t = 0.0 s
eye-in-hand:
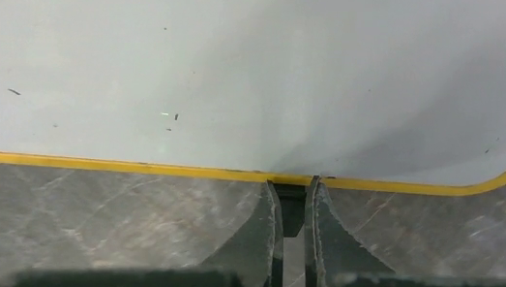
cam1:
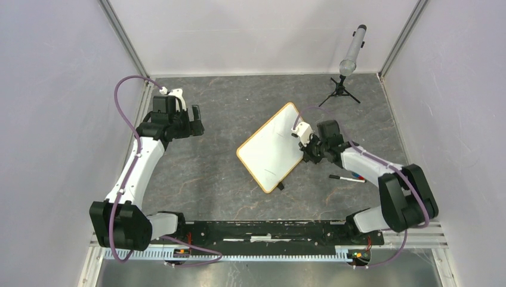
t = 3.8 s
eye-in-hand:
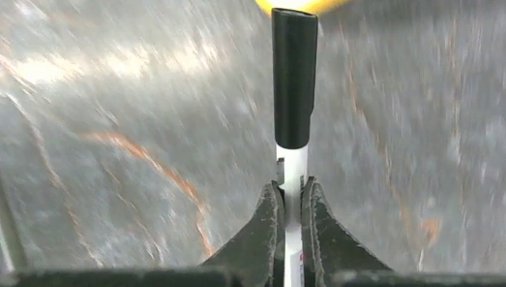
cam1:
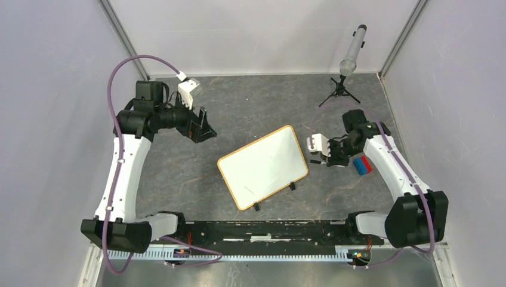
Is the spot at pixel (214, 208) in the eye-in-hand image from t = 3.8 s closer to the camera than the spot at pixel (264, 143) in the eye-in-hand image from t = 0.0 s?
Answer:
No
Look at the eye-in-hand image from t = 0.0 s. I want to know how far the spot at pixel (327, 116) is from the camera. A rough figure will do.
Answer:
15cm
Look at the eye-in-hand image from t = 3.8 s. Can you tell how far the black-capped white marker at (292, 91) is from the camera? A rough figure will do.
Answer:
12cm
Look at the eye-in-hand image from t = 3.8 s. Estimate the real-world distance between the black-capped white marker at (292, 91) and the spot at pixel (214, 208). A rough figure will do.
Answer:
17cm
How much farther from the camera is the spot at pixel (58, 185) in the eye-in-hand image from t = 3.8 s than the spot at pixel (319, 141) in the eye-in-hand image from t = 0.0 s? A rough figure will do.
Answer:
10cm
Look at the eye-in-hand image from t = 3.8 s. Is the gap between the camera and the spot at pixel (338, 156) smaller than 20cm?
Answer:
No
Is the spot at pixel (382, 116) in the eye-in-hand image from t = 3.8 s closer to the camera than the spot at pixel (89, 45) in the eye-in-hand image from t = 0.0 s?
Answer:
No
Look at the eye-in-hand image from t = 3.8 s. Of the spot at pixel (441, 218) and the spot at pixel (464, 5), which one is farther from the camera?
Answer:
The spot at pixel (441, 218)
